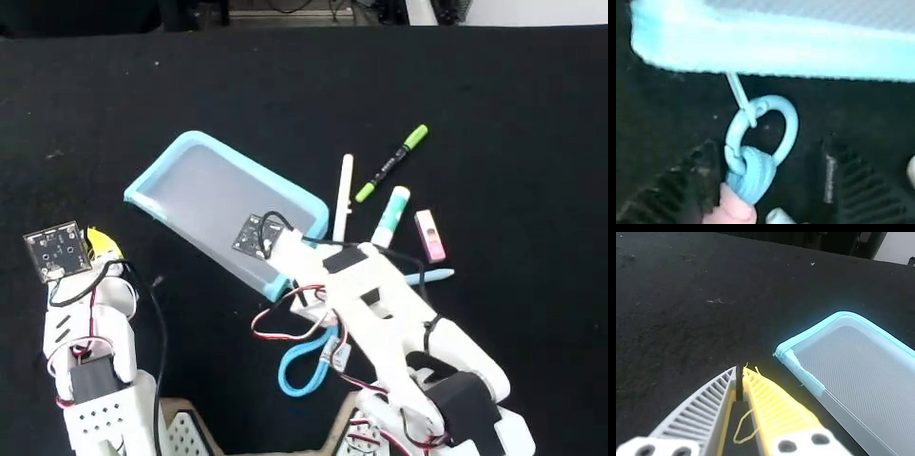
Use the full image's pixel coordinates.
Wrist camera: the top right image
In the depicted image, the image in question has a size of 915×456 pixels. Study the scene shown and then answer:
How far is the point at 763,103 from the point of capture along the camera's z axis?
0.392 ft

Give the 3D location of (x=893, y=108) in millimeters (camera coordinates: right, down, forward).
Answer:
(36, -1, 126)

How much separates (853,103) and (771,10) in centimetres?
3.5

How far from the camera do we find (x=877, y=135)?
0.129 meters

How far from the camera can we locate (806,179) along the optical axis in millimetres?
132

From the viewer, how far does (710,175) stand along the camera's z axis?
11.4cm

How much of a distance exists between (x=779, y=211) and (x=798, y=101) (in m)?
0.035

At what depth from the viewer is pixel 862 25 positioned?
0.382 feet

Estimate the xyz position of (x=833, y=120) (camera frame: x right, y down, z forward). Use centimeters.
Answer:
(1.9, 0.3, 12.6)

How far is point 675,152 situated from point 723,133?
0.014 m

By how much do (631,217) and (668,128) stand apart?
0.033m

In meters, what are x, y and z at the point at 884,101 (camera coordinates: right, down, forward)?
(0.033, -0.003, 0.125)

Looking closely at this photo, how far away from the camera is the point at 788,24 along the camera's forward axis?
0.113 m

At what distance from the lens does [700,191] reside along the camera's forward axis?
0.112 metres

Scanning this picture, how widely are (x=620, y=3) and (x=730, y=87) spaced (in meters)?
0.035

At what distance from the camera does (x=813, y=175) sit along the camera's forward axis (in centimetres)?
13.2

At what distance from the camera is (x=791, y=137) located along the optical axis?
12.6 centimetres
